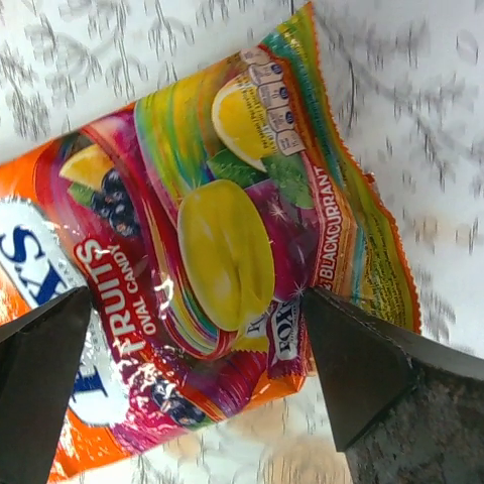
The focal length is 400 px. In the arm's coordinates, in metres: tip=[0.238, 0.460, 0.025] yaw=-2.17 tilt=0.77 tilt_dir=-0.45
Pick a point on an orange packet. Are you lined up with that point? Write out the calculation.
Orange packet: pixel (185, 252)
Where the gripper would land if lowered vertically: (196, 295)
Error right in the image ≈ -0.002 m
Error up in the image ≈ 0.018 m
Image right, in the arm's axes = (cos(yaw), sin(yaw)) = (cos(-2.17), sin(-2.17)) = (-0.564, -0.826)
Image up, in the arm's axes = (-sin(yaw), cos(yaw)) = (0.826, -0.564)
Move = error right × image right + error up × image up = -0.002 × (-0.564, -0.826) + 0.018 × (0.826, -0.564) = (0.016, -0.008) m
Target = tip + move = (0.238, 0.460) + (0.016, -0.008) = (0.254, 0.452) m
Length of the move = √(0.016² + (-0.008)²) = 0.018 m
Lined up (within 0.02 m)? 0.018 < 0.02, so yes
